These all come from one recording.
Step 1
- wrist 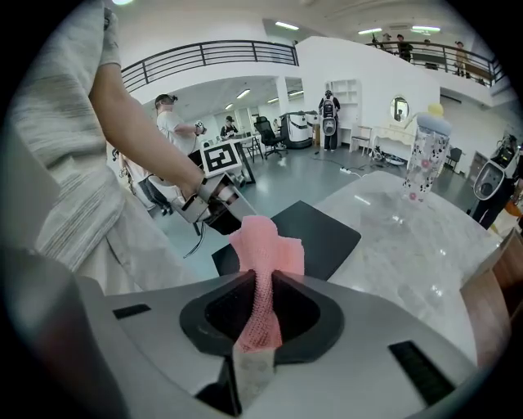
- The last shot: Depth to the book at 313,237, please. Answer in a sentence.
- Along the camera's viewing axis, the book at 313,237 is 0.20 meters out.
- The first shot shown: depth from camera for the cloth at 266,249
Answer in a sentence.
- Relative to the camera, the cloth at 266,249 sits at a depth of 0.11 meters.
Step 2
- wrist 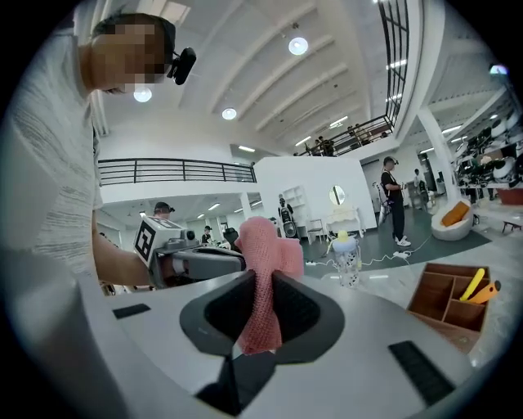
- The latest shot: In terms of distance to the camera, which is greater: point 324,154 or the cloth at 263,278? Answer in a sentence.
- Of point 324,154 and the cloth at 263,278, the more distant from the viewpoint is point 324,154.
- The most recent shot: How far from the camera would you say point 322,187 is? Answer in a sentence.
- The camera sees point 322,187 at a depth of 3.62 meters.
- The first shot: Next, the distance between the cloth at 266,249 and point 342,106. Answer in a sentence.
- distance from the cloth at 266,249 to point 342,106 is roughly 4.25 meters
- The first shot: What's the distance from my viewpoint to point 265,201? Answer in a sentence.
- Along the camera's viewing axis, point 265,201 is 1.62 meters out.
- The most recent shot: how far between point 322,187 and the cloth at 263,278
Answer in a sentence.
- The 3D distance between point 322,187 and the cloth at 263,278 comes to 4.05 meters.
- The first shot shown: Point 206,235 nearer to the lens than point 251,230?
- no
